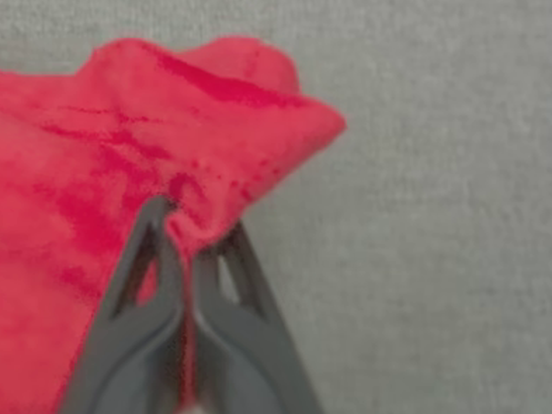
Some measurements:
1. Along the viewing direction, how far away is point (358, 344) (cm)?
20.0cm.
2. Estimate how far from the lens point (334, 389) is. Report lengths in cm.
19.4cm.
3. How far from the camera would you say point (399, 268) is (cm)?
21.1cm.
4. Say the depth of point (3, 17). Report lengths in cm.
22.5cm.
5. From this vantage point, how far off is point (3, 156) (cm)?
17.9cm.
